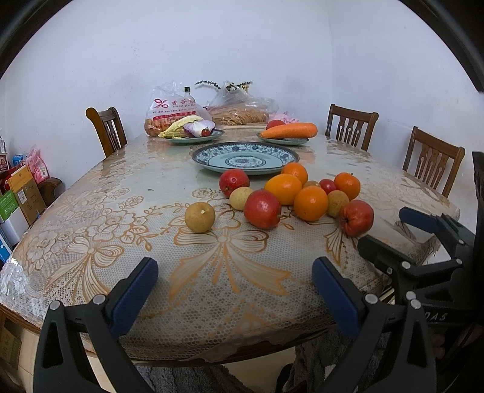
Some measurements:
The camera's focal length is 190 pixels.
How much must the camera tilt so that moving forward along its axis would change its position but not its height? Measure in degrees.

28 deg

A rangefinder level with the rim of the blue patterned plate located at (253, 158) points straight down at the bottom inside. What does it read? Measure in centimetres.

1.5 centimeters

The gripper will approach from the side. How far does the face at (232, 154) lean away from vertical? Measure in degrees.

85 deg

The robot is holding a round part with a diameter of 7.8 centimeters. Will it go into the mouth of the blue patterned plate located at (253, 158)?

Yes

